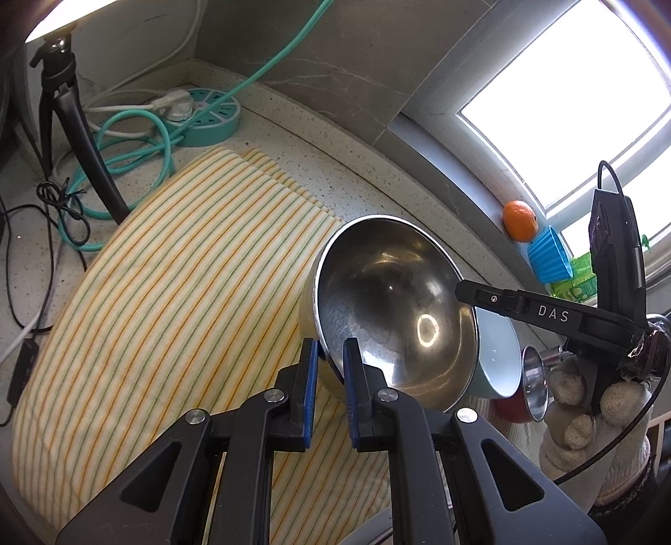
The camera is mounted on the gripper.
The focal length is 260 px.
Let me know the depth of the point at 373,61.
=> Looks like 23 centimeters.
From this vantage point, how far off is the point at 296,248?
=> 23 centimeters or so.
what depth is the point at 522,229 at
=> It's 33 centimeters away.
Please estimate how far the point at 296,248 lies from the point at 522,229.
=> Close to 37 centimeters.
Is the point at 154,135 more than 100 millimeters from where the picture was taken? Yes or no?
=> yes
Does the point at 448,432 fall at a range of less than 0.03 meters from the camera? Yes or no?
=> no
